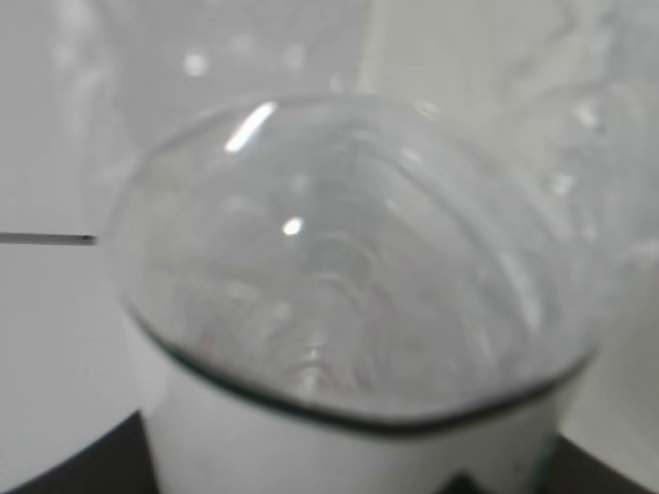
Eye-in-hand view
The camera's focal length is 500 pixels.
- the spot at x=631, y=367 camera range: 21.8 cm
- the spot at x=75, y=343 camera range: 37.0 cm
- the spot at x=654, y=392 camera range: 20.7 cm
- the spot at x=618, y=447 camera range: 22.2 cm
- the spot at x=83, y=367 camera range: 36.5 cm
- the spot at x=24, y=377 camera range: 35.9 cm
